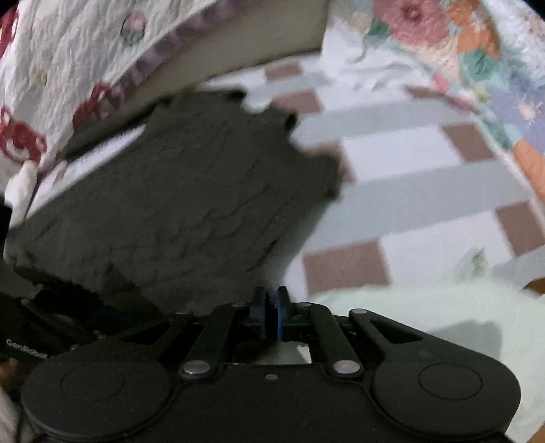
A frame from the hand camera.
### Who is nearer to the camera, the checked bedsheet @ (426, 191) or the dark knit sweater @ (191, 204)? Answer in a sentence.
Between the checked bedsheet @ (426, 191) and the dark knit sweater @ (191, 204), the one closer to the camera is the checked bedsheet.

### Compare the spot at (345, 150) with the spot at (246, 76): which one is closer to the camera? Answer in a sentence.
Depth-wise, of the spot at (345, 150) and the spot at (246, 76), the nearer is the spot at (345, 150).

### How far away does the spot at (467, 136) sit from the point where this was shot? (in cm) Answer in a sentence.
The camera is separated from the spot at (467, 136) by 23.1 cm.

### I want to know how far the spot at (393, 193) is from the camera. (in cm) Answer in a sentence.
In camera coordinates, the spot at (393, 193) has a depth of 22.7 cm.

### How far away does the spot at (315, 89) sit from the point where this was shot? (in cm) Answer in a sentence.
From where the picture was taken, the spot at (315, 89) is about 33.9 cm away.

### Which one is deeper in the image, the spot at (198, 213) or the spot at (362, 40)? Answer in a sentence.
Between the spot at (362, 40) and the spot at (198, 213), the greater distance from the camera belongs to the spot at (362, 40).

